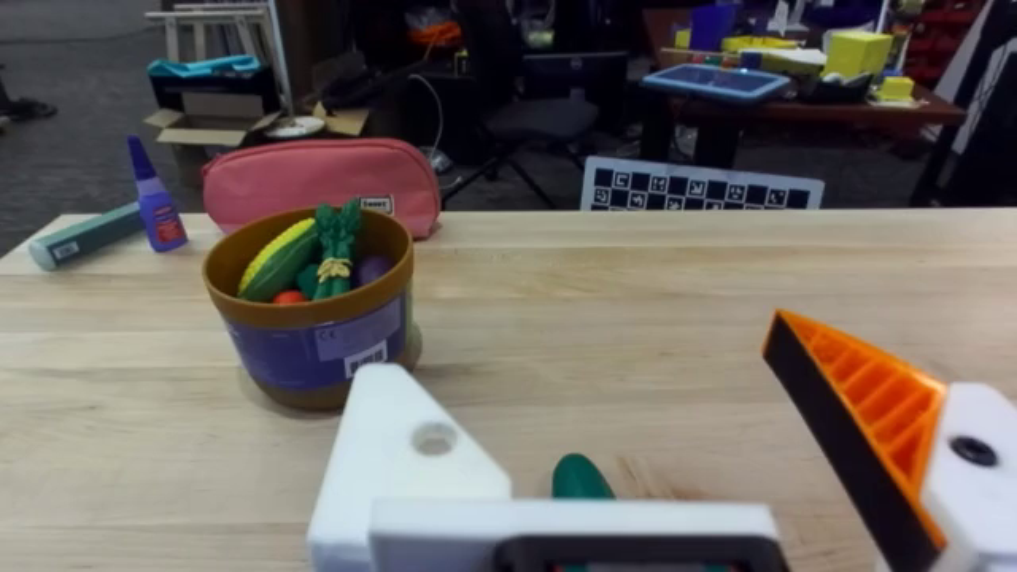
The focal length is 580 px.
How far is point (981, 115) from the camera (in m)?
2.282
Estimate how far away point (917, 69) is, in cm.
335.8
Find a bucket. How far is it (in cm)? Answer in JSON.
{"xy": [313, 332], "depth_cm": 35.4}
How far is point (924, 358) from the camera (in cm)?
45.1
